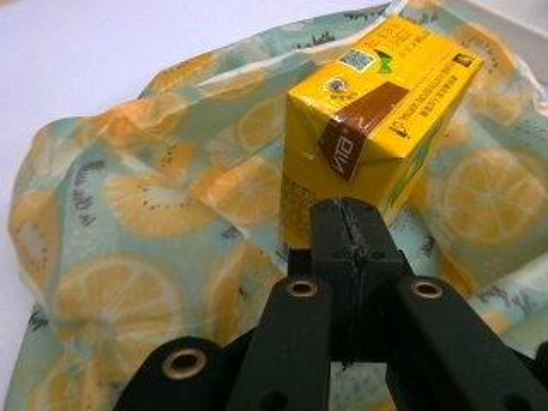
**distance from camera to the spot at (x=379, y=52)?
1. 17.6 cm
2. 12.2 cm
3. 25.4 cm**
2. 12.2 cm

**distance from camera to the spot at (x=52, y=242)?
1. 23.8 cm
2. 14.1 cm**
2. 14.1 cm

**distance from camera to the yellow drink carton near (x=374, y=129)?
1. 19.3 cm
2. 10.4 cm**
2. 10.4 cm

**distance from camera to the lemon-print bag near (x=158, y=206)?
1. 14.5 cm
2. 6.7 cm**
1. 14.5 cm

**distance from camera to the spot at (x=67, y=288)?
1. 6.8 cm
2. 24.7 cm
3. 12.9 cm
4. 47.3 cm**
3. 12.9 cm

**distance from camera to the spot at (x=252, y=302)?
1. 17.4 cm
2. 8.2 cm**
1. 17.4 cm

